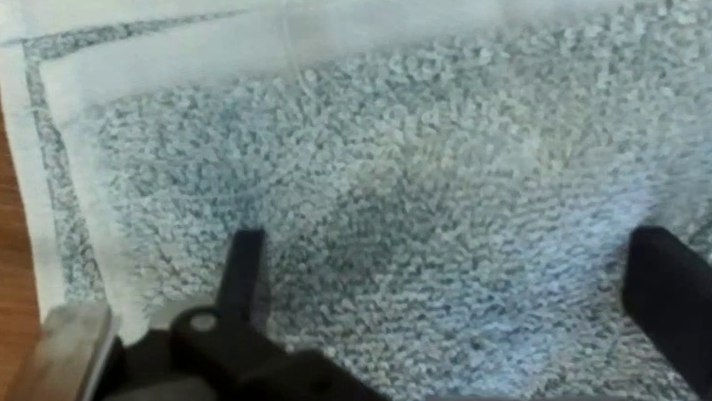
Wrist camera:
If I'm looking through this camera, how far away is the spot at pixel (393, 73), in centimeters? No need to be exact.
I'd estimate 16 cm.
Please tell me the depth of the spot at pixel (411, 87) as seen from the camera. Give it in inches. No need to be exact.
Somewhere near 6 in.
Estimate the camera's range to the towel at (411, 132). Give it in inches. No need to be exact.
Maybe 6 in.
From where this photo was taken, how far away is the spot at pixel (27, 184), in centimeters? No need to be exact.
Looks like 16 cm.
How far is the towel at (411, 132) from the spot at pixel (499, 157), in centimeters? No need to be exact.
Around 2 cm, point to point.
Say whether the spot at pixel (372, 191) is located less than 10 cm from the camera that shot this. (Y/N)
N
